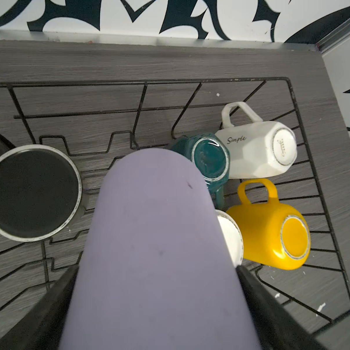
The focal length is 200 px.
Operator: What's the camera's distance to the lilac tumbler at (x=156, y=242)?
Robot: Approx. 7.3 cm.
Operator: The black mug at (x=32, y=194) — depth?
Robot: Approx. 16.1 cm.
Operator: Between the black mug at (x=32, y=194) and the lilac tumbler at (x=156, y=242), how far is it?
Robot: Approx. 14.9 cm.
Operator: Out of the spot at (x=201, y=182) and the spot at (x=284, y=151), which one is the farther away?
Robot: The spot at (x=284, y=151).
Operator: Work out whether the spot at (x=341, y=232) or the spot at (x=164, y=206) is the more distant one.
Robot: The spot at (x=341, y=232).
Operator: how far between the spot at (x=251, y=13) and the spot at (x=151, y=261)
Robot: Approx. 54.6 cm.
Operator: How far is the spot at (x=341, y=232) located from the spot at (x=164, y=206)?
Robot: Approx. 57.9 cm.
